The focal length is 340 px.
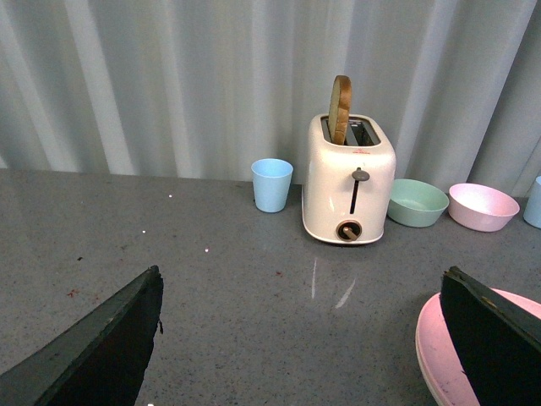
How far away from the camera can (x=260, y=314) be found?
431 millimetres

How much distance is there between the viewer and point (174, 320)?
0.416 metres

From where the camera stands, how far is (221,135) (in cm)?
70.0

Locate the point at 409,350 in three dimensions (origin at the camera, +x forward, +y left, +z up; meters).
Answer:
(0.393, -0.163, -0.167)

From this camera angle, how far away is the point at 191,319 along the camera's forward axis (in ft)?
1.376

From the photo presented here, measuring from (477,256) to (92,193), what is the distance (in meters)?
0.719

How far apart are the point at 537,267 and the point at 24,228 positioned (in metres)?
0.844

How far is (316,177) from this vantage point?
1.650 ft

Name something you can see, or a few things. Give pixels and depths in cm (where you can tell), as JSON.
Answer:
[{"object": "desk", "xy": [210, 280], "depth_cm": 47.8}, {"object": "pink plate", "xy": [440, 356]}]

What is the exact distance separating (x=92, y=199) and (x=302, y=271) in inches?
17.33

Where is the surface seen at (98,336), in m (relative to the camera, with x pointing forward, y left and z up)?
(0.069, 0.036, -0.027)

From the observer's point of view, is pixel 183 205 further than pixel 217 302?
Yes

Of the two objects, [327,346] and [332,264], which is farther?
[332,264]

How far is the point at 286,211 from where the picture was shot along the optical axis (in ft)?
2.122

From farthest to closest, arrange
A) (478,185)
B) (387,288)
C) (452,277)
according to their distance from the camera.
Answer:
1. (478,185)
2. (387,288)
3. (452,277)

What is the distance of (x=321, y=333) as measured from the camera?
1.339 ft

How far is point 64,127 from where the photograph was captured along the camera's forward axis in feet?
2.282

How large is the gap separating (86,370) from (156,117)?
687mm
